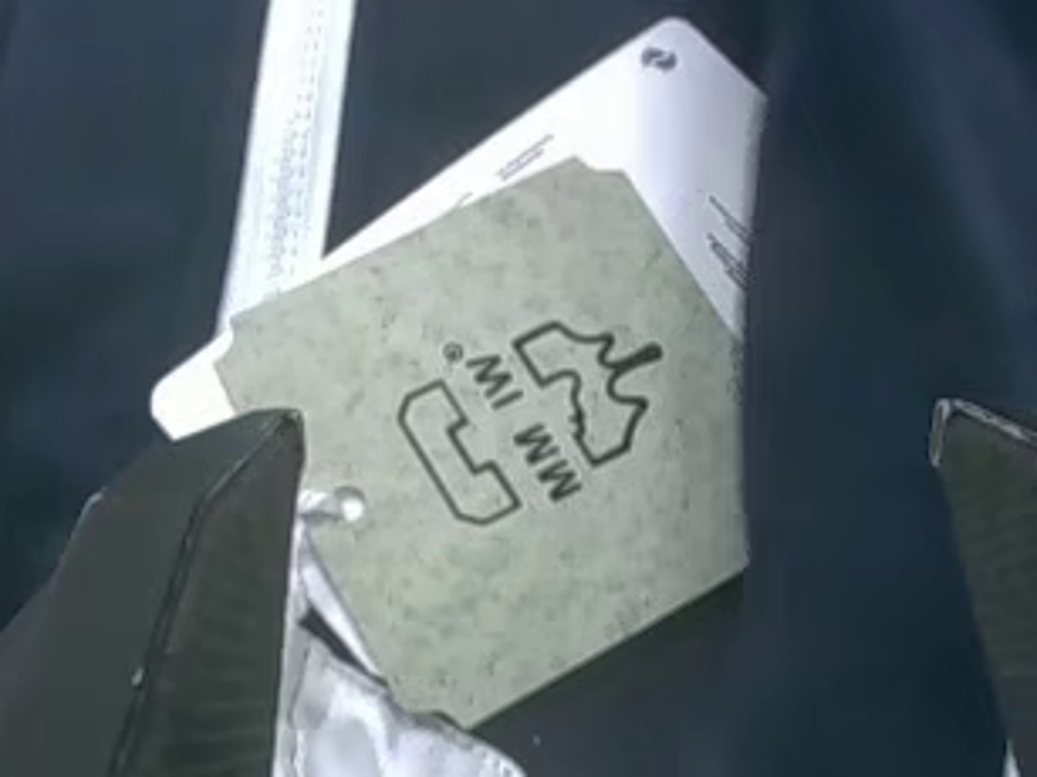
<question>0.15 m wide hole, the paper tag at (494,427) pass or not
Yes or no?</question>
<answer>yes</answer>
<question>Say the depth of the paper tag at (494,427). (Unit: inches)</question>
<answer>approximately 6.8 in</answer>
